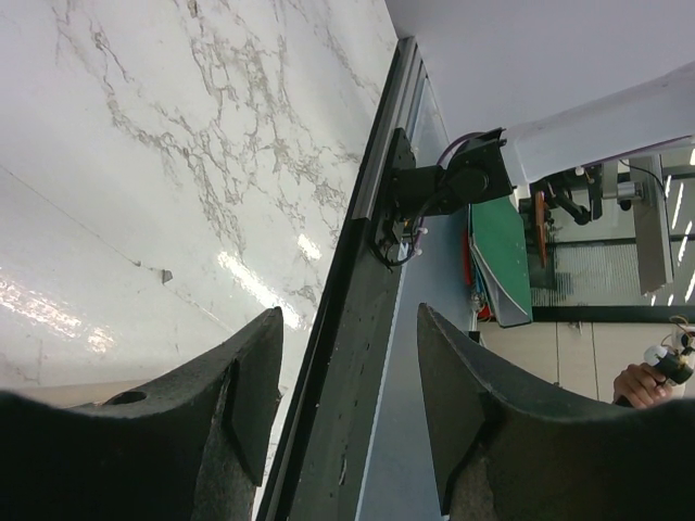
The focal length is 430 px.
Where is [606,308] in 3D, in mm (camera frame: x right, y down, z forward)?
(2282, 422, 3814)

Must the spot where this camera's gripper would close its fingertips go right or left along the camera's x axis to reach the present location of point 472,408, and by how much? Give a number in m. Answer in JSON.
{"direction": "right", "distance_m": 0.024}

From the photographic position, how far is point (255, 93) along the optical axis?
1.051 feet

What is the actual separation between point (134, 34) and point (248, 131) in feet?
0.315

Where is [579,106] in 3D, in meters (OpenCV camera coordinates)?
(0.233, -0.160, 0.435)

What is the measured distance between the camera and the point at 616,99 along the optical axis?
40.6cm

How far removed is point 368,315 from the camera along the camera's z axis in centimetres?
47.2

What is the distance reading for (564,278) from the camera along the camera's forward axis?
4.030 metres

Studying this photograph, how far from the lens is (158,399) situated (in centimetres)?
7.1

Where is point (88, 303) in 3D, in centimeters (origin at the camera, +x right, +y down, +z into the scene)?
(-12.6, 2.0, 20.1)

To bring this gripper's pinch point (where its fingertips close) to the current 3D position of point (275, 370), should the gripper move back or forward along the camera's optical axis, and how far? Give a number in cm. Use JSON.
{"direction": "back", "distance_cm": 1.8}

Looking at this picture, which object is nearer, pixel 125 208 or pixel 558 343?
pixel 125 208

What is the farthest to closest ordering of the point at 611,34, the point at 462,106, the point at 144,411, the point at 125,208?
the point at 462,106 → the point at 611,34 → the point at 125,208 → the point at 144,411

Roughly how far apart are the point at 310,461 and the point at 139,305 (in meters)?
0.213

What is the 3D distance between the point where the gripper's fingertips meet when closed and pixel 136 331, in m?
0.136

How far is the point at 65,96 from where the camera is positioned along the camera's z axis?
0.642ft

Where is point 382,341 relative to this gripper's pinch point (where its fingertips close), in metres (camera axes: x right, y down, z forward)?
(0.035, 0.075, 0.352)

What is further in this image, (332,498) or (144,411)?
(332,498)

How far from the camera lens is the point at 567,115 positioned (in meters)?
0.431

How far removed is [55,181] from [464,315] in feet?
2.622

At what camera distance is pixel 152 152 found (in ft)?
0.775

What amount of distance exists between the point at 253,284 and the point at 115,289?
4.20 inches

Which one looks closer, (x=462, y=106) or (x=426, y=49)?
(x=426, y=49)

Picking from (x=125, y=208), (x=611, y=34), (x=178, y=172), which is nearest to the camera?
(x=125, y=208)

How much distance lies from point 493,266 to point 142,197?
726 mm

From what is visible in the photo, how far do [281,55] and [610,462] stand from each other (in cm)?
37.7

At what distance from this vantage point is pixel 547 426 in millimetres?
48
